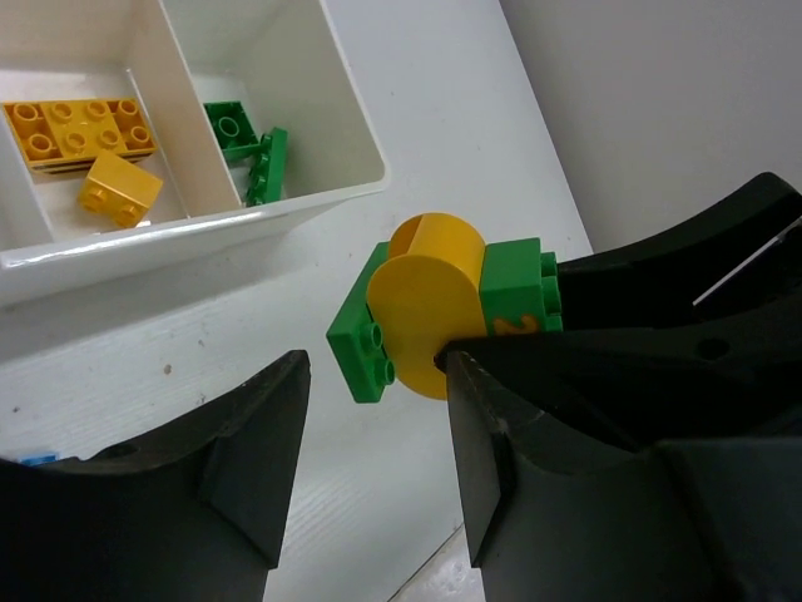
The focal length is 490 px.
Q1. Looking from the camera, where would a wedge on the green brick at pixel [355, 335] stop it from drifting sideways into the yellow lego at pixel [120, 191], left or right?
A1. Left.

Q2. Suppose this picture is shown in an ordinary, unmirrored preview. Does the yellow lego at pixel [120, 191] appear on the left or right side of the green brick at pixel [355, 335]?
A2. Left.

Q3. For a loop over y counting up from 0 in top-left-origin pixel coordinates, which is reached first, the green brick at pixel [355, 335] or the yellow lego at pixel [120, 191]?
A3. The yellow lego.

